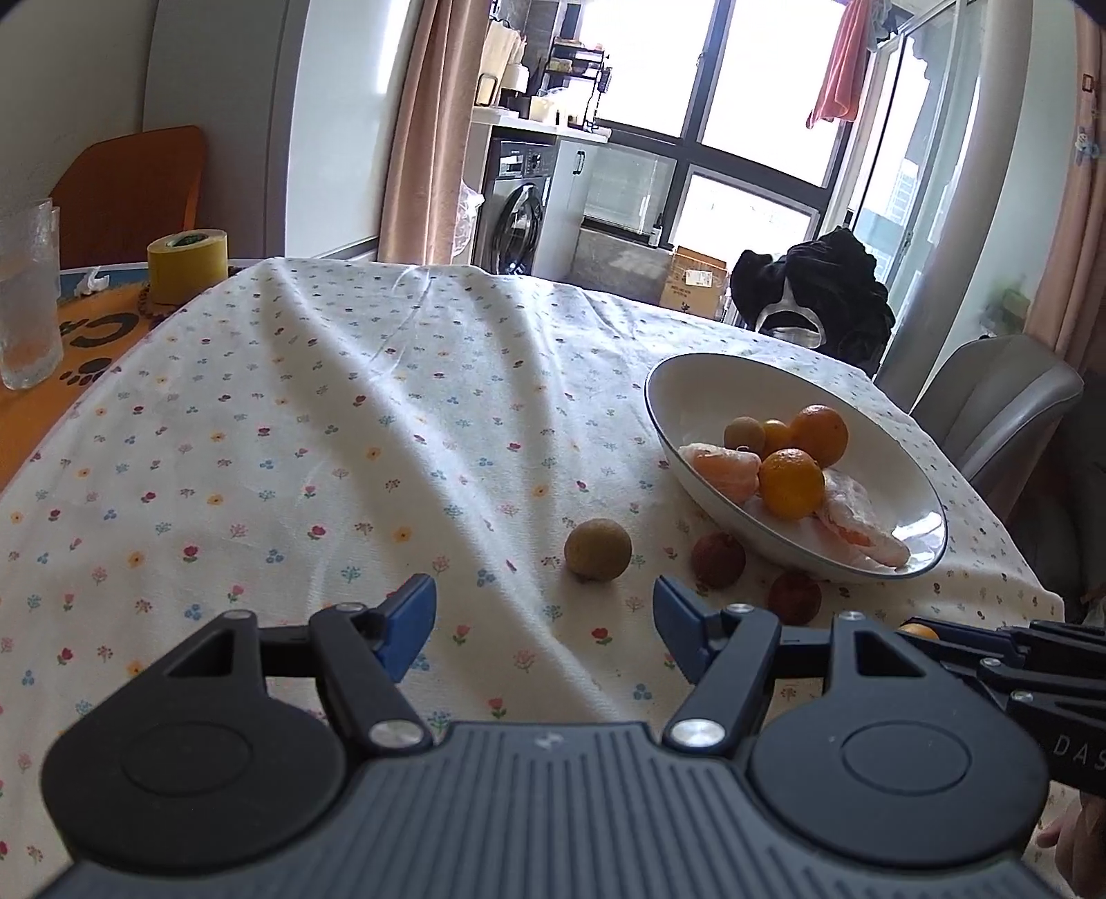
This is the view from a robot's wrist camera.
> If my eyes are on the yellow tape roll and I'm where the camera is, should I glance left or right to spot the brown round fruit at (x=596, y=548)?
Right.
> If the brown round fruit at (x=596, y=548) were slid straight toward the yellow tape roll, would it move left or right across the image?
Left.
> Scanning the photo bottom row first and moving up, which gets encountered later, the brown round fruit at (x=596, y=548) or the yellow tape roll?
The yellow tape roll.
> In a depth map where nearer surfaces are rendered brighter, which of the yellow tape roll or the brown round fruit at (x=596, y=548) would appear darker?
The yellow tape roll.
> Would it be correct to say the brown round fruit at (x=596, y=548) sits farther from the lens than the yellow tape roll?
No.
